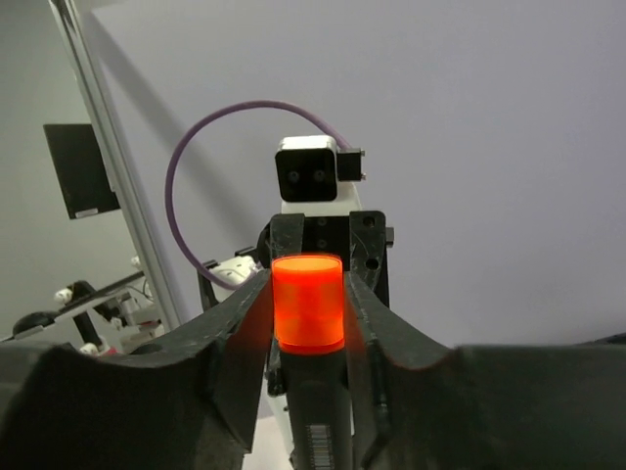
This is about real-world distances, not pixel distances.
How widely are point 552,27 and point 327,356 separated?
0.839 meters

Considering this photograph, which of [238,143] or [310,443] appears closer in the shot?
[310,443]

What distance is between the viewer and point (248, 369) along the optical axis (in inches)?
4.34

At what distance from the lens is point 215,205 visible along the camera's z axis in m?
0.746

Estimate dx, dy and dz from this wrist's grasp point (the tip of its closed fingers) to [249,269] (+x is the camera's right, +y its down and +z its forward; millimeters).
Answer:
(-91, 31, 370)

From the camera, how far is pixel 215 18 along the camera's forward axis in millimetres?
701

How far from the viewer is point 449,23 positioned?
2.333 feet

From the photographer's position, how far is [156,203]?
74.4 cm

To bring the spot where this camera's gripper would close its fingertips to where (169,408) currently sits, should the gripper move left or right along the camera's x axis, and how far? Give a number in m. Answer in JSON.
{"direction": "left", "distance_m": 0.017}

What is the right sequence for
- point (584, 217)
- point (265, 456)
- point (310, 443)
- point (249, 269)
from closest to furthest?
point (310, 443) < point (249, 269) < point (265, 456) < point (584, 217)

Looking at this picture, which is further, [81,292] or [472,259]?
[81,292]

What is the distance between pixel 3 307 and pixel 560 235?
8.871 ft

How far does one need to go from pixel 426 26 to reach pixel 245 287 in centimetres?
74.5

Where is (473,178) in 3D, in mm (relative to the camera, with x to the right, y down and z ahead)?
(299, -105, 752)

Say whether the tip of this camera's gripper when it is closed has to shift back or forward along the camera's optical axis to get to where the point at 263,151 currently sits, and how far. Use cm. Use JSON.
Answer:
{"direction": "forward", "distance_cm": 58.5}

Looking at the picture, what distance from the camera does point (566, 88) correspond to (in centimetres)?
73.2

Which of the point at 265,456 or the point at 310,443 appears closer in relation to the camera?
the point at 310,443

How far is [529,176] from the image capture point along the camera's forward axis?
754mm

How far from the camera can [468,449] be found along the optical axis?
0.034 metres

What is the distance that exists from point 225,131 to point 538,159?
2.008 ft

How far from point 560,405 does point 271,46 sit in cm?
77.6

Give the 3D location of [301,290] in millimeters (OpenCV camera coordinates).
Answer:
(-7, 20, 134)

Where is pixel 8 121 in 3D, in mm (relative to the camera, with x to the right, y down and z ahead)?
(-1673, -589, 2027)

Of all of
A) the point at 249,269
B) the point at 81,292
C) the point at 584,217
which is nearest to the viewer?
the point at 249,269

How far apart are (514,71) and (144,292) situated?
0.954 m

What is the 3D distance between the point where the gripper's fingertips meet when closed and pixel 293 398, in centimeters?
4.8

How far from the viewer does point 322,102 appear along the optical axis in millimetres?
726
